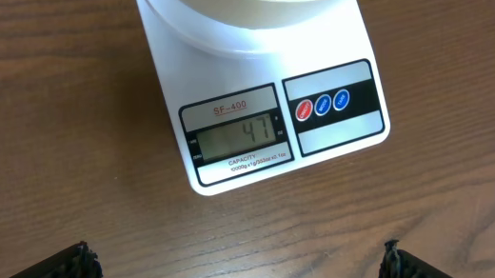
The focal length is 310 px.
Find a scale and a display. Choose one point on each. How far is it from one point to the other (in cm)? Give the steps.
Scale: pixel (273, 90), depth ≈ 21.0 cm
Display: pixel (248, 133), depth ≈ 20.9 cm
Offset across the image ≈ 3.4 cm
Depth offset = 21.0 - 20.9 = 0.1 cm
Straight-line distance = sqrt(offset across the image^2 + depth offset^2) = sqrt(3.4^2 + 0.1^2) = 3.4 cm
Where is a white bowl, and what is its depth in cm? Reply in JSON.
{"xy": [246, 9], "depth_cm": 14.1}
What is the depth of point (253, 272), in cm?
21.9
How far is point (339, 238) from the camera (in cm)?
22.9
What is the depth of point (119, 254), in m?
0.209
